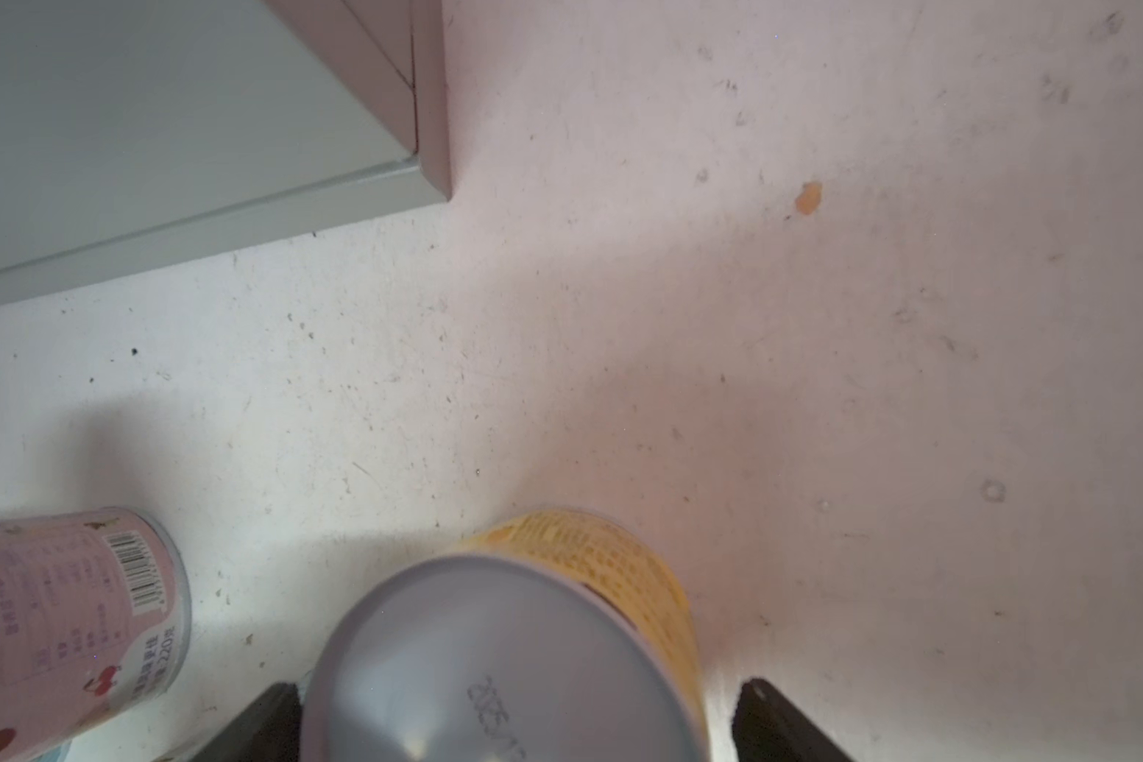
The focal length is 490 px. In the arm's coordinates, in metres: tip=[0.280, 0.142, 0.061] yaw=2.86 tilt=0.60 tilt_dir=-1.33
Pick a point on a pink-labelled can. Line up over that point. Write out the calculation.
Pink-labelled can: at (14, 628)
Going straight down, the gripper lands at: (511, 708)
Error right in the picture ~ -0.147 m
Error up in the picture ~ 0.000 m
Picture right, in the arm's axes = (cos(yaw), sin(yaw)) = (cos(2.86), sin(2.86)) = (-0.961, 0.278)
Picture up, in the arm's axes = (-sin(yaw), cos(yaw)) = (-0.278, -0.961)
Move = error right * picture right + error up * picture up = -0.147 * (-0.961, 0.278) + 0.000 * (-0.278, -0.961) = (0.141, -0.041) m
New position = tip + move = (0.280, 0.142) + (0.141, -0.041) = (0.421, 0.101) m
Distance to move = sqrt(0.141**2 + (-0.041)**2) = 0.147 m
Lined up to begin with (within 0.02 m)? 0.147 >= 0.02, so no
